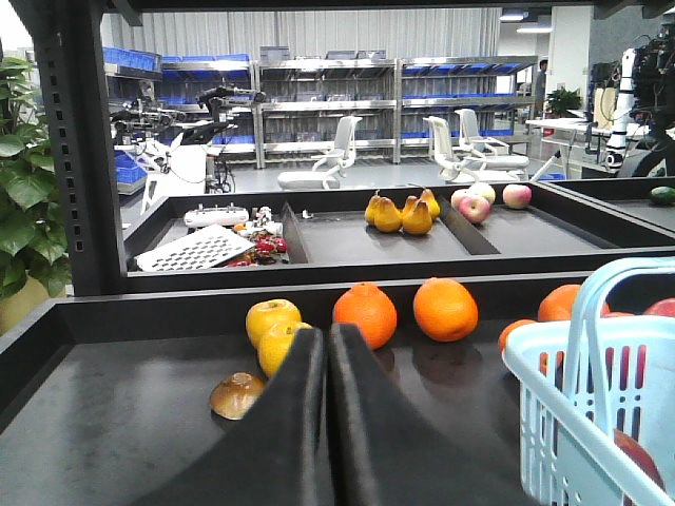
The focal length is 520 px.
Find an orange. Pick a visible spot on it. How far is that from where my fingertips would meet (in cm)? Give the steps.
Where the fingertips would meet: at (326, 361), depth ≈ 12.0 cm
Orange: at (444, 306), depth ≈ 73.8 cm
Ahead = object depth - fingertip depth = 73.8 - 12.0 = 61.8 cm
Right of the fingertips ≈ 16.8 cm
Down from the fingertips ≈ 7.5 cm
Total distance = sqrt(ahead^2 + right^2 + down^2) = sqrt(61.8^2 + 16.8^2 + 7.5^2) = 64.5 cm
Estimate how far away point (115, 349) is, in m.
0.769
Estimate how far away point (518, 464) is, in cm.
52.3
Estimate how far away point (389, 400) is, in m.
0.085
